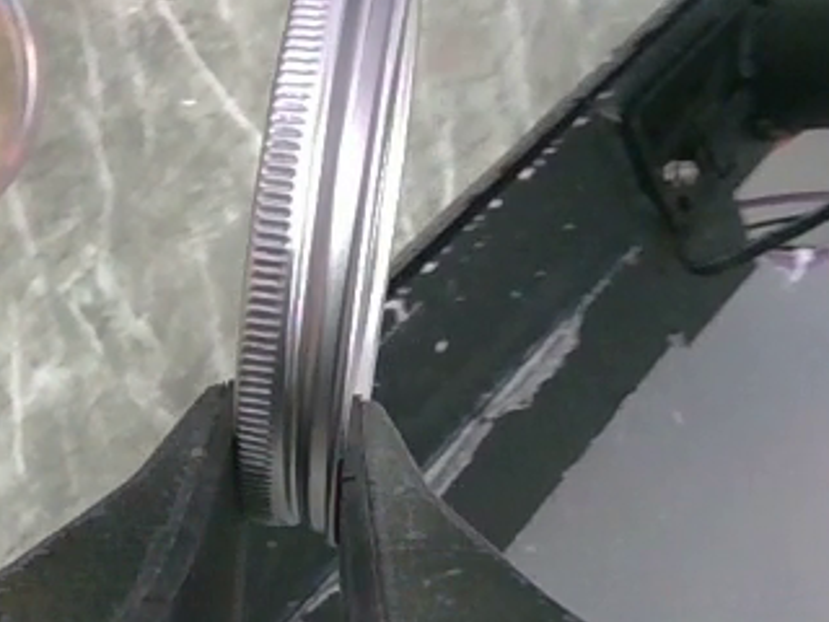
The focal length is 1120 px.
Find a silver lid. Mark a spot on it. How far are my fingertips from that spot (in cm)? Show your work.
Where the fingertips would meet: pixel (300, 418), depth ≈ 14.9 cm
Silver lid: pixel (330, 156), depth ≈ 11.2 cm
Ahead = object depth - fingertip depth = 11.2 - 14.9 = -3.7 cm
Right of the fingertips ≈ 0.4 cm
Down from the fingertips ≈ -3.0 cm
Distance = √(ahead² + right² + down²) = √((-3.7)² + 0.4² + (-3.0)²) = 4.8 cm
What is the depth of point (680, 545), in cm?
51.1
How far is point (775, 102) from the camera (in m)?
0.500
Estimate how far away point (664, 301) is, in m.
0.490
